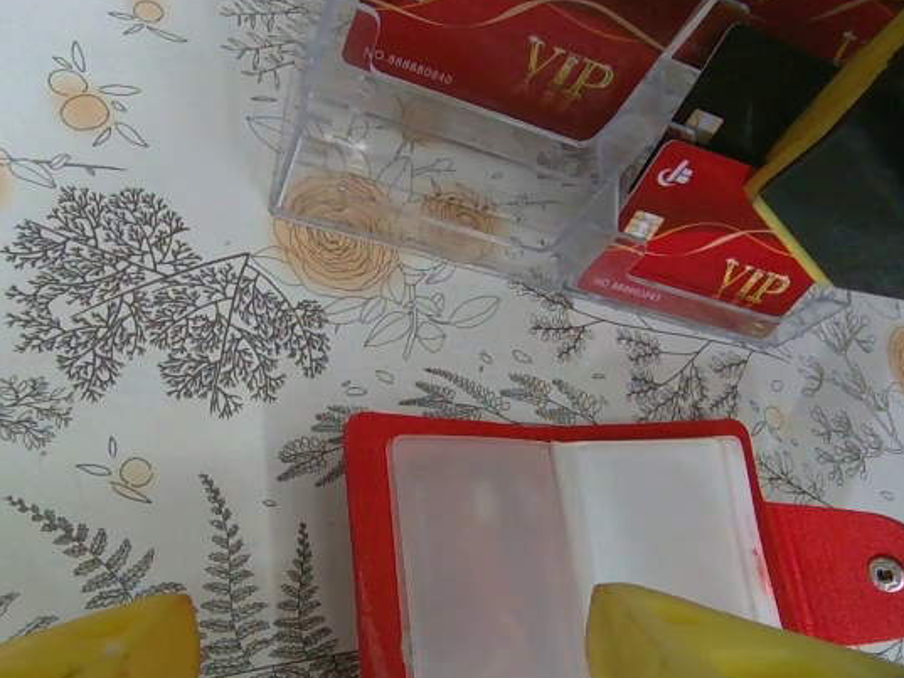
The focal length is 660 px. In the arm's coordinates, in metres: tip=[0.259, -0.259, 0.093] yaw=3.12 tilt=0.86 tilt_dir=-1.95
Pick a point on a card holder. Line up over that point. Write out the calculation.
Card holder: pixel (561, 549)
Spot straight below the gripper: (275, 618)
Gap right in the image ≈ 0.081 m
Gap up in the image ≈ 0.018 m
Image right, in the arm's axes = (cos(yaw), sin(yaw)) = (cos(3.12), sin(3.12)) = (-1.000, 0.022)
Image up, in the arm's axes = (-sin(yaw), cos(yaw)) = (-0.022, -1.000)
Move = gap right × image right + gap up × image up = 0.081 × (-1.000, 0.022) + 0.018 × (-0.022, -1.000) = (-0.081, -0.016) m
New position = tip + move = (0.259, -0.259) + (-0.081, -0.016) = (0.178, -0.275) m
Distance to move = √((-0.081)² + (-0.016)²) = 0.083 m
Lined up before the move (within 0.02 m)? 0.083 ≥ 0.02, so no
